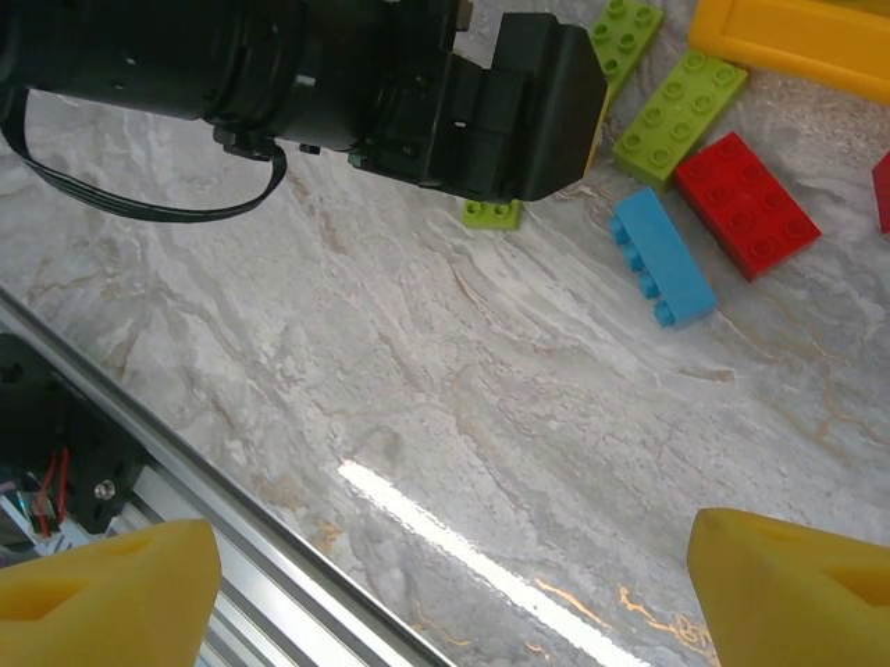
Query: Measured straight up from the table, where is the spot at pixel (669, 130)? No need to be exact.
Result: 19 millimeters.
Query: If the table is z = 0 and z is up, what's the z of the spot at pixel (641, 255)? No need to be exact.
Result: 31 millimeters.
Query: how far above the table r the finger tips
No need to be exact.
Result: 198 millimeters.
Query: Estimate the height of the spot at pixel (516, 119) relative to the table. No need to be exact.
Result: 123 millimeters.
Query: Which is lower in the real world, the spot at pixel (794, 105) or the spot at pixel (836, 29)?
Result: The spot at pixel (794, 105).
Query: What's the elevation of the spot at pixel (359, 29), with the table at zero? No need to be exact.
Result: 156 millimeters.
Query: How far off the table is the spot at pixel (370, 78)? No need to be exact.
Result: 146 millimeters.
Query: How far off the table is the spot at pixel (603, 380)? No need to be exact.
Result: 0 millimeters.
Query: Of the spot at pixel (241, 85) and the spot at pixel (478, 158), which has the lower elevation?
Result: The spot at pixel (478, 158).
